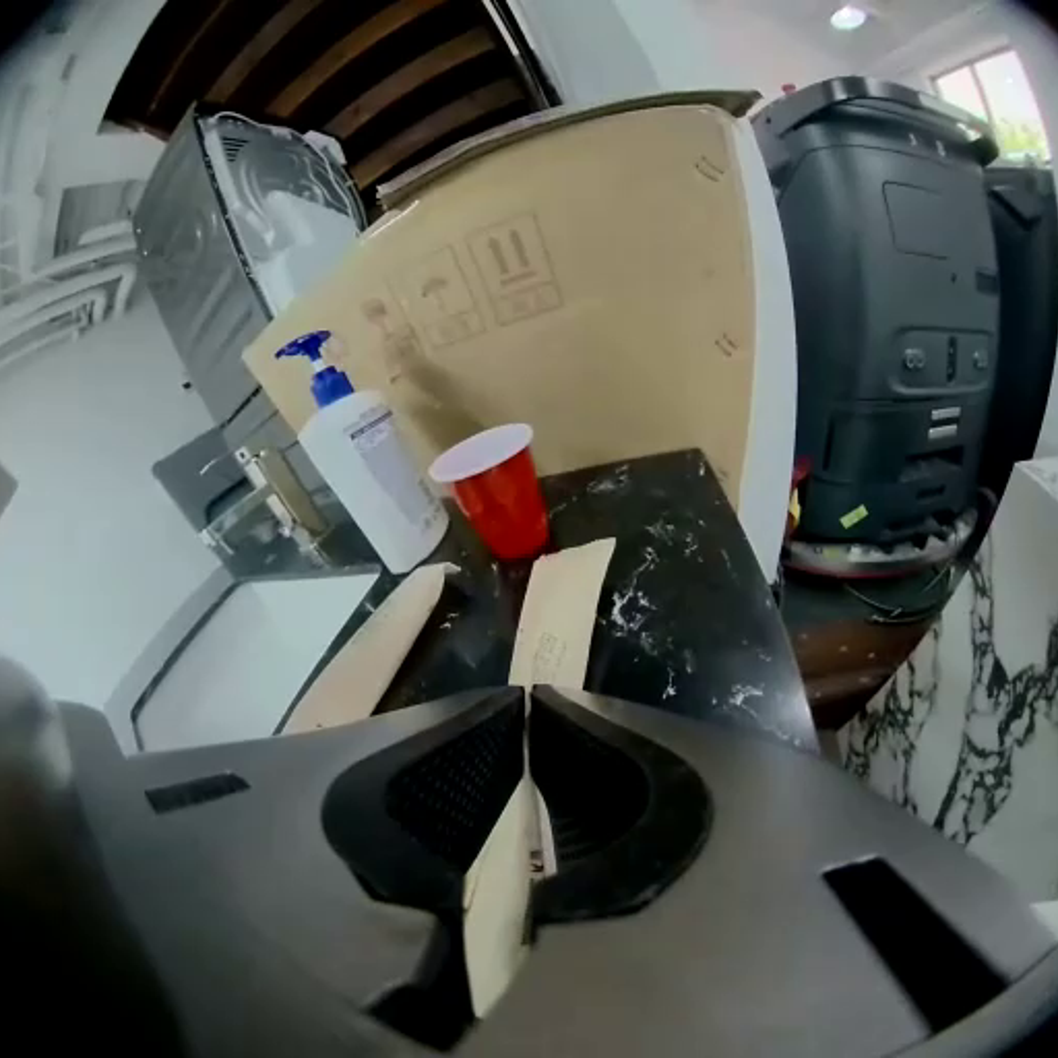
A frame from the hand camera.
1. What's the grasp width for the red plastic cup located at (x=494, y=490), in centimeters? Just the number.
5.5
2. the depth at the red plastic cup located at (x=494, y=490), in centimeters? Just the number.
18.8
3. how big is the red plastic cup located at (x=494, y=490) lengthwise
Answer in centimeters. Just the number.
9.4
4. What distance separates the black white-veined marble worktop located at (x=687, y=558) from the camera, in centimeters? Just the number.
17.4
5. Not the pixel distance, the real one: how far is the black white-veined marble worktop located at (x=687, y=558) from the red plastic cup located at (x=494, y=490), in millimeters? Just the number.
122
